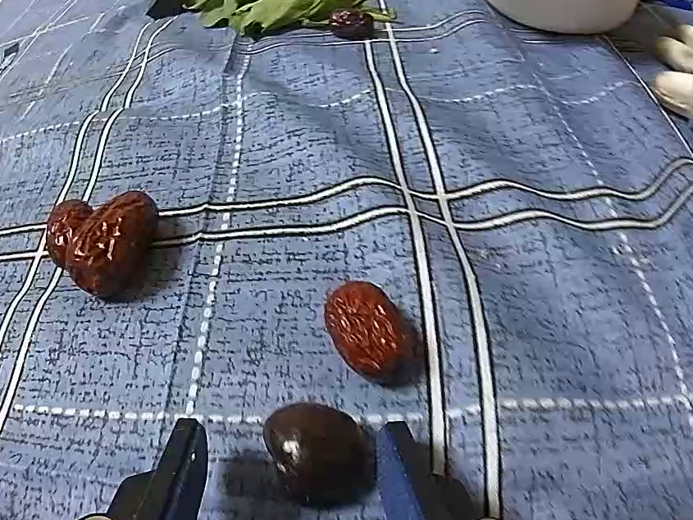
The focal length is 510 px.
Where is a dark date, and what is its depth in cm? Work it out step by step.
Pixel: (316, 462)
Opposite edges: (277, 473), (367, 434)
Size in the image = √((367 − 277)² + (473 − 434)²) = 98 px
Actual size ≈ 2.4 cm
Depth = focal length × actual size / size in the image = 510 × 2.4 / 98 = 12.5 cm
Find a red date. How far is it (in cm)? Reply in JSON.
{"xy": [367, 329], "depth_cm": 13.6}
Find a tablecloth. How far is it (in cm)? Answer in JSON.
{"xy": [624, 311], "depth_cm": 13.8}
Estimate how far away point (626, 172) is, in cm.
17.3
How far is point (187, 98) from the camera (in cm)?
24.8
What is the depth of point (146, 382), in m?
0.153
